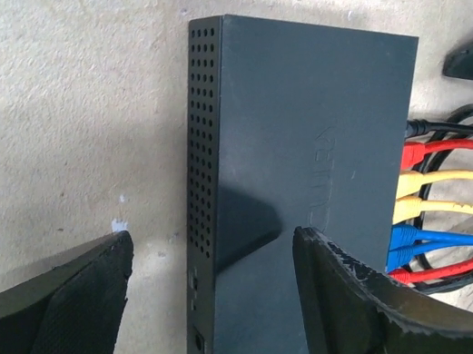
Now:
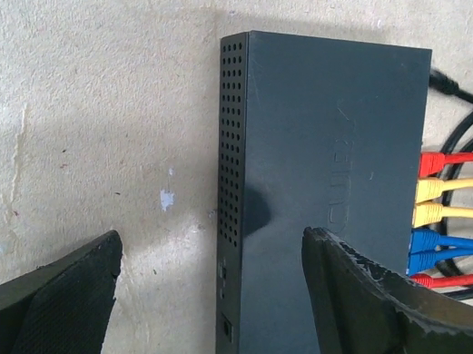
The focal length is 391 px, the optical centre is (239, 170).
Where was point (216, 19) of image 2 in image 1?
[165, 20]
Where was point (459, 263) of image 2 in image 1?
[435, 257]
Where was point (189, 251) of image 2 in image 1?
[149, 281]
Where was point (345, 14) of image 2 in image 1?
[313, 7]
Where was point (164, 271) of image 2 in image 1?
hidden
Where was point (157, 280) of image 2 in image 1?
hidden
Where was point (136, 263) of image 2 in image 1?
hidden
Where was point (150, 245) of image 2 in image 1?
hidden
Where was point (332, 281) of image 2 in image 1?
on the gripper
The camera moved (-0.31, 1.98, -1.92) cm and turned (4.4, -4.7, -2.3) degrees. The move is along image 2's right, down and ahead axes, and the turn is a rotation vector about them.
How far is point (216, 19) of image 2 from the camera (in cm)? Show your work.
Same point in image 1: (165, 20)
Lens distortion: small
Corrected for the turn = (165, 20) rotated by (-4.4, 4.7, 2.3) degrees = (205, 53)
Disparity in y = 53 − 19 = 34 px
Pixels from centre = 53 − 170 = -117 px
Depth = (focal length × move down − pixels from centre × move ahead) / disparity = (391 × 1.98 − (-117) × (-1.92)) / 34 = (774.18 − 224.64) / 34 = 549.54 / 34 = 16.2 cm
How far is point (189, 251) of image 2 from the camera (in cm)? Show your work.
Same point in image 1: (149, 281)
Lens distortion: small
Corrected for the turn = (149, 281) rotated by (-4.4, 4.7, 2.3) degrees = (175, 309)
Disparity in y = 309 − 251 = 58 px
Pixels from centre = 309 − 170 = 139 px
Depth = (focal length × move down − pixels from centre × move ahead) / disparity = (391 × 1.98 − 139 × (-1.92)) / 58 = (774.18 − (-266.88)) / 58 = 1041.06 / 58 = 17.9 cm
